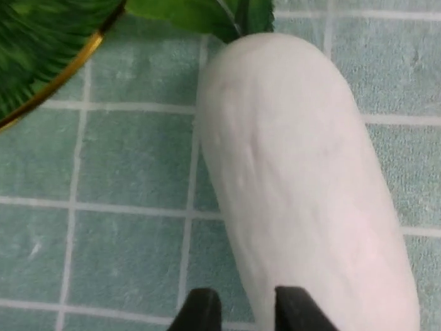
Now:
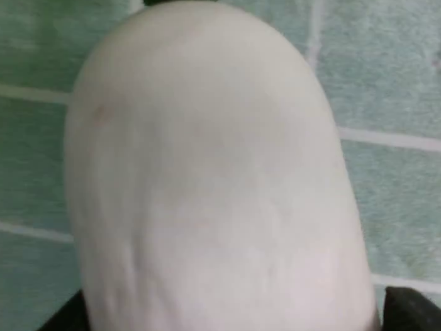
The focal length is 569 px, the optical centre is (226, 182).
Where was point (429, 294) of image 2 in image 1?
[423, 238]
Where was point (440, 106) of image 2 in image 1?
[418, 94]
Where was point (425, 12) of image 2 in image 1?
[400, 30]
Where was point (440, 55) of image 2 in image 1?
[415, 59]
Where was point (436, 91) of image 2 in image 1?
[414, 83]
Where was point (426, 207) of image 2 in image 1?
[417, 168]
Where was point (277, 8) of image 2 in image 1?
[297, 34]
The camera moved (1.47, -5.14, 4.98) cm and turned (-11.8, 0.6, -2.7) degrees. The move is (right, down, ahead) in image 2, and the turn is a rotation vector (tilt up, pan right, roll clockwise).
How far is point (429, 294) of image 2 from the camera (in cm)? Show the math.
Match in image 1: (423, 238)
Lens distortion: small
Corrected for the turn = (423, 238) rotated by (11.8, -0.6, 2.7) degrees = (416, 130)
Shift in y = 130 − 294 = -164 px
Pixels from centre = 130 − 182 = -52 px
Depth = (focal length × move down − pixels from centre × move ahead) ÷ shift = (569 × (-5.14) − (-52) × 4.98) ÷ (-164) = (-2924.66 − (-258.96)) ÷ (-164) = -2665.7 ÷ (-164) = 16.3 cm
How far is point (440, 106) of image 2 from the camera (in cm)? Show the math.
Match in image 1: (418, 94)
Lens distortion: small
Corrected for the turn = (418, 94) rotated by (11.8, -0.6, 2.7) degrees = (428, -21)
Shift in y = -21 − 106 = -127 px
Pixels from centre = -21 − 182 = -203 px
Depth = (focal length × move down − pixels from centre × move ahead) ÷ shift = (569 × (-5.14) − (-203) × 4.98) ÷ (-127) = (-2924.66 − (-1010.94)) ÷ (-127) = -1913.72 ÷ (-127) = 15.1 cm
